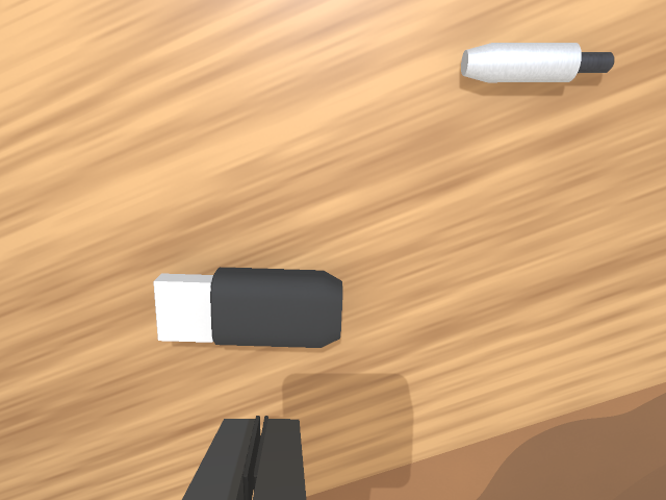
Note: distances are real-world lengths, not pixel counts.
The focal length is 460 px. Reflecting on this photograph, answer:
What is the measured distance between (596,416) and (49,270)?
0.201 metres

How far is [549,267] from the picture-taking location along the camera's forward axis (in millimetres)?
152

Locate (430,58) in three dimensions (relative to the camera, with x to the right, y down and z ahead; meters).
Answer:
(0.028, -0.055, 0.133)

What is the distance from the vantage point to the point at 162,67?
0.432 feet

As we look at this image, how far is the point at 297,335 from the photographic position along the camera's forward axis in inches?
5.50

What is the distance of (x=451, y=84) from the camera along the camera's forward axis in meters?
0.135

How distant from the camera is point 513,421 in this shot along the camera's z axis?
0.554ft

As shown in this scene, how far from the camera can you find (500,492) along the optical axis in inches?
7.14

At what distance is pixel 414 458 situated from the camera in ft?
0.567

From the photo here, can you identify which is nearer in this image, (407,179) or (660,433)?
(407,179)

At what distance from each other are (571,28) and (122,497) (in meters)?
0.223

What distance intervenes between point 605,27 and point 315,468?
0.174m

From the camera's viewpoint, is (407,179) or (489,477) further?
(489,477)

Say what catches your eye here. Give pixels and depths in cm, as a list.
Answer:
- plug [250,307]: 13.7 cm

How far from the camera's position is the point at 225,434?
0.090 m

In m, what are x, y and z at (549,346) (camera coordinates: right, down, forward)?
(0.075, 0.033, 0.160)

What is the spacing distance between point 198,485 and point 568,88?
5.52 inches
